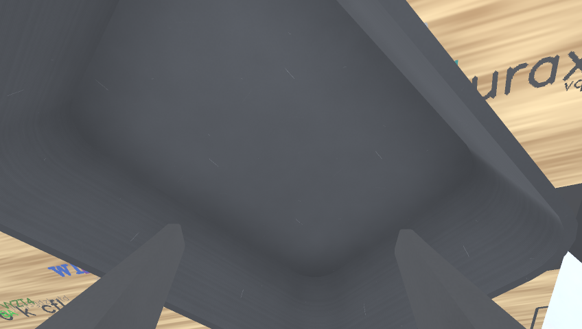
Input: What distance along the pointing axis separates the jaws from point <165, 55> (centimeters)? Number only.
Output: 6.7
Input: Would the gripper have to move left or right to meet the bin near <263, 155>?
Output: left
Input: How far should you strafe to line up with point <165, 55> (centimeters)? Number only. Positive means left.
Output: +6.8
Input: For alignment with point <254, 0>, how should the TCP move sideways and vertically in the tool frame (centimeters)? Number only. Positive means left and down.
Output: (+1.8, -9.2)
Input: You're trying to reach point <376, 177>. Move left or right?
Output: right
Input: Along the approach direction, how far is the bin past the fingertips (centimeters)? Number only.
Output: 6.7
